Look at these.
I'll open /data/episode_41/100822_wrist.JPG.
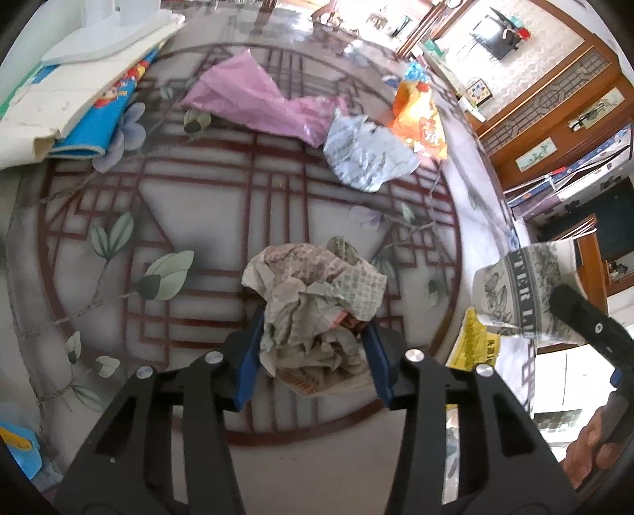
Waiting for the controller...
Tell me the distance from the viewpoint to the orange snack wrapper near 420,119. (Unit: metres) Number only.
0.243
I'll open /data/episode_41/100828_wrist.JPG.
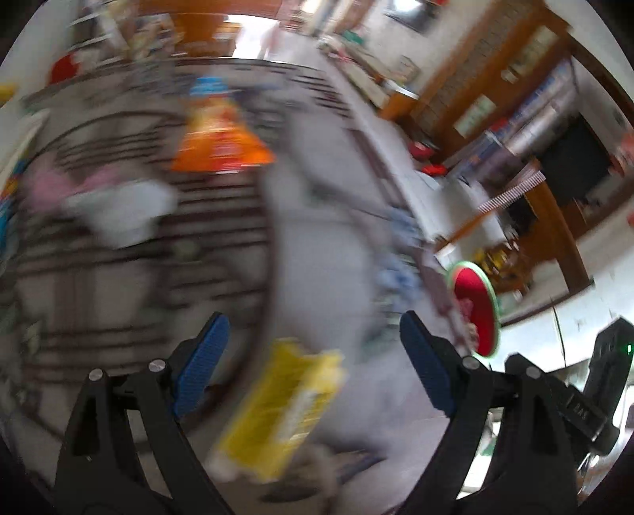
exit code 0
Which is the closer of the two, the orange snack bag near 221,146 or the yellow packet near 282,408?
yellow packet
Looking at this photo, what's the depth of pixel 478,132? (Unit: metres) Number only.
1.651
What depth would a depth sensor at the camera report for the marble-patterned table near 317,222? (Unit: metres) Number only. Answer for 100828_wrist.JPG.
0.281
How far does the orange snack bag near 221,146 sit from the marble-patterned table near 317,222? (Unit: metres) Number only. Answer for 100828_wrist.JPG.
0.140
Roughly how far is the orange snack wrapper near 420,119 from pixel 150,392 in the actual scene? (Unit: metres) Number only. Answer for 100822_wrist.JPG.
0.327
